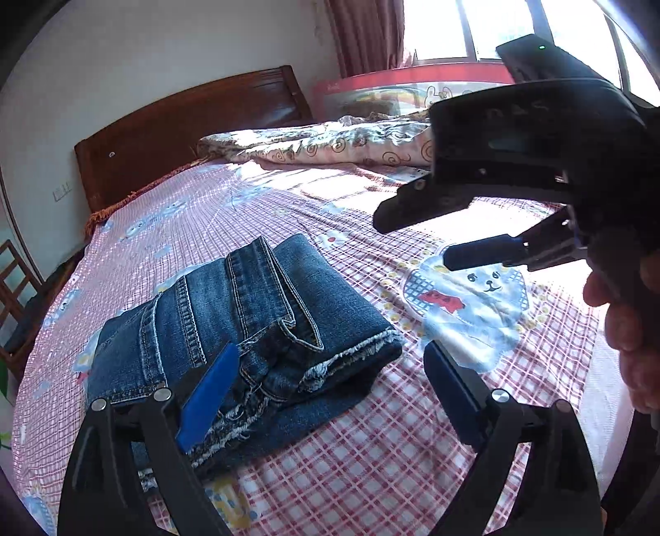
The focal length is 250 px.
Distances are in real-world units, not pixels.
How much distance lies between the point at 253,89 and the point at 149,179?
3.385 feet

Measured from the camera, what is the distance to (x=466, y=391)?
7.2 centimetres

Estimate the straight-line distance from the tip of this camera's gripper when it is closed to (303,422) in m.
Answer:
0.07

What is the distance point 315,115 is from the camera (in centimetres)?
177.8

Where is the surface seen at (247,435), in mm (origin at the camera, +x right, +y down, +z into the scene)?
(-57, 109, 143)

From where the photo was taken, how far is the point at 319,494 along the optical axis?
118mm

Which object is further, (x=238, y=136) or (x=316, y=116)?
(x=316, y=116)

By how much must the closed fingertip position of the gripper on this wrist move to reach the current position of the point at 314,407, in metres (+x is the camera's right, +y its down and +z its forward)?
(-0.011, 0.059, 0.033)

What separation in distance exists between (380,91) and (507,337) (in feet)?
5.18

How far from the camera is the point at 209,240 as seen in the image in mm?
461

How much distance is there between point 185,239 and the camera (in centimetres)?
49.4

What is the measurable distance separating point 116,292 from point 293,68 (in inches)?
88.88

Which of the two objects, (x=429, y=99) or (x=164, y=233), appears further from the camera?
(x=429, y=99)

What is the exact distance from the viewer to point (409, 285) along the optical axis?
0.26 metres

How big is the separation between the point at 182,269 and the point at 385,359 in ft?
1.22

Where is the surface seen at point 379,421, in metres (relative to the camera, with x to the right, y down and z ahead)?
(0.035, 0.102, 0.156)

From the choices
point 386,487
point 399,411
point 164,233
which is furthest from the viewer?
point 164,233

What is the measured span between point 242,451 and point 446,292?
23.5 centimetres

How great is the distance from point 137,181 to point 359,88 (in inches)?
62.34

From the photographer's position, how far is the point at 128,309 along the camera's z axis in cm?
32.3

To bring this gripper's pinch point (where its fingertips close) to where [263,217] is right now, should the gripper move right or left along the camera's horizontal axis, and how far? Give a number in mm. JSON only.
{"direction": "left", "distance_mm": 134}

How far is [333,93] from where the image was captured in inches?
58.77

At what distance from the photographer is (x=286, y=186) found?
637mm

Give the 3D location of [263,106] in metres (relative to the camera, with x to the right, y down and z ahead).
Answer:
(-0.519, -1.329, 1.608)

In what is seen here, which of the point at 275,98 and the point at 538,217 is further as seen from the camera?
the point at 275,98

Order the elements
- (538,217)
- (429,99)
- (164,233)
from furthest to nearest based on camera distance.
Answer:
(429,99)
(164,233)
(538,217)

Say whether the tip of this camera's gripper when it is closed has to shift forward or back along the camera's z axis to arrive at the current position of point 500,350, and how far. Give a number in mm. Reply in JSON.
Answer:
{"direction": "forward", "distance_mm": 44}
